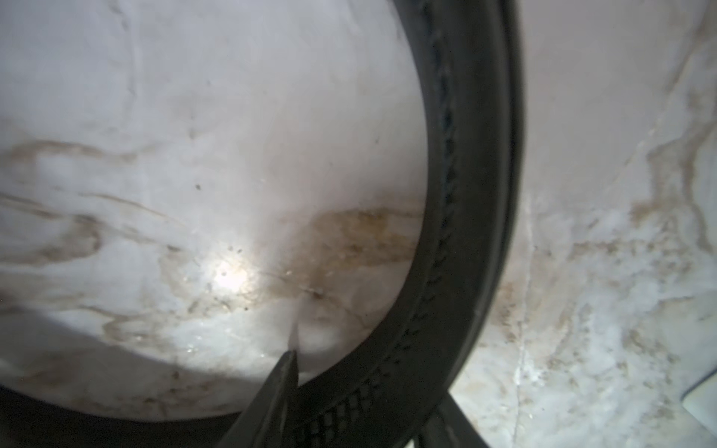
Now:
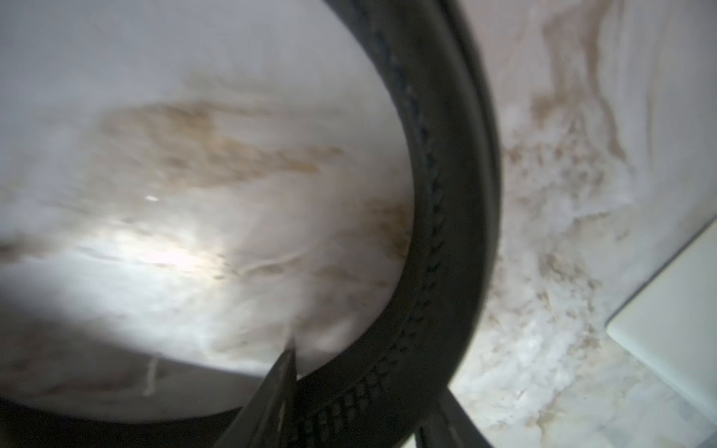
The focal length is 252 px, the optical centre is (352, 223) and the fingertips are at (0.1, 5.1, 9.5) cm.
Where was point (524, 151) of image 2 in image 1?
[620, 245]
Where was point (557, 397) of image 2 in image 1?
out of view
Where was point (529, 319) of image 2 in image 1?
[607, 385]
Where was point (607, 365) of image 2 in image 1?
[680, 437]
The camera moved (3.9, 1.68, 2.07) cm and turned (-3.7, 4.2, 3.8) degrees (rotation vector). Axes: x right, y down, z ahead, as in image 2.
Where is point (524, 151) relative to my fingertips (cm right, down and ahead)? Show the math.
In image 1: (620, 245)
Lens distortion: small, but non-square pixels can throw off triangulation
Depth ≈ 8.2 cm
Right of the camera ≈ 5.6 cm
Down from the camera ≈ -2.2 cm
From the fingertips = (right, down, depth) − fingertips = (5.6, -2.2, 8.2) − (0.1, 5.1, 9.5) = (5.5, -7.3, -1.3) cm
Between the fingers? no
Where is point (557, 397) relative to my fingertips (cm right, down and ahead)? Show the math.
In image 1: out of view, so can't triangulate
Depth ≈ 15.2 cm
Right of the camera ≈ 12.4 cm
Down from the camera ≈ 9.9 cm
From the fingertips = (right, down, depth) − fingertips = (12.4, 9.9, 15.2) − (0.1, 5.1, 9.5) = (12.3, 4.8, 5.7) cm
Between the fingers? no
